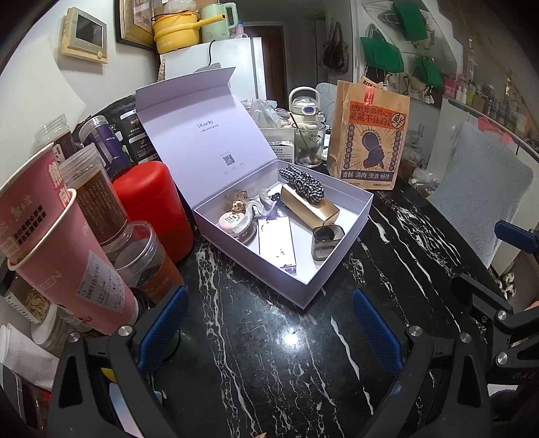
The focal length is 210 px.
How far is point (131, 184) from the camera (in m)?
0.222
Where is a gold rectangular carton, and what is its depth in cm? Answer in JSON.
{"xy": [310, 209], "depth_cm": 32.8}
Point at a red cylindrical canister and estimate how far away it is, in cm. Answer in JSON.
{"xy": [152, 209], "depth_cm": 24.1}
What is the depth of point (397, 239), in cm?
32.3
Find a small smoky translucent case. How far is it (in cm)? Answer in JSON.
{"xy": [327, 241], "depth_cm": 30.7}
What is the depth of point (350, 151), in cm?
37.5
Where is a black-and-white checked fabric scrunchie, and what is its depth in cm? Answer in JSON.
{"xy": [303, 183], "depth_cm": 32.6}
